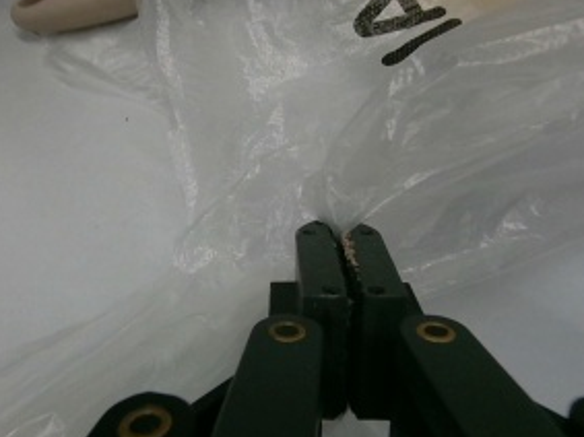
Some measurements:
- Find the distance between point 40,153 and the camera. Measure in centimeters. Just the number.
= 15.4
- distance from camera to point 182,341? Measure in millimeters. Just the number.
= 95
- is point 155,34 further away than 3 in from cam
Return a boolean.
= True
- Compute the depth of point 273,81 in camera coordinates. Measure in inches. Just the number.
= 6.4
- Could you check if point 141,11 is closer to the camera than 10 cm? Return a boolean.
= False
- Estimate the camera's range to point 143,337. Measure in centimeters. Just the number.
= 10.0
